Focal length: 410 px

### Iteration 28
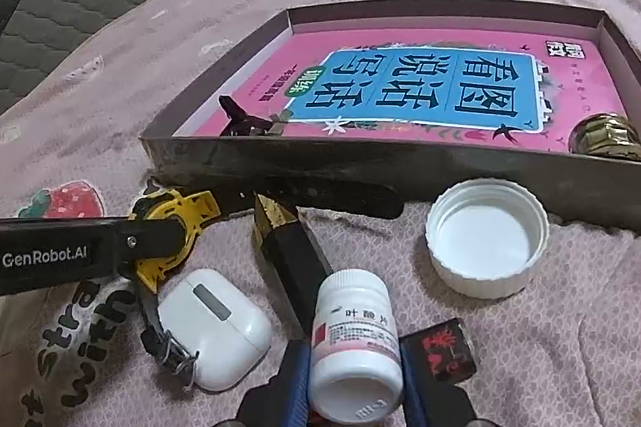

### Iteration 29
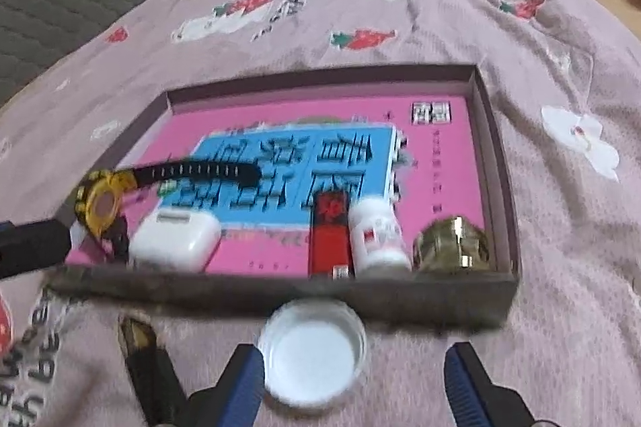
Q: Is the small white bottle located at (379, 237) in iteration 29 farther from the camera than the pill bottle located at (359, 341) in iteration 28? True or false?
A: true
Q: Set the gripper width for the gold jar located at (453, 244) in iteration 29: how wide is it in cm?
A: 3.5 centimeters
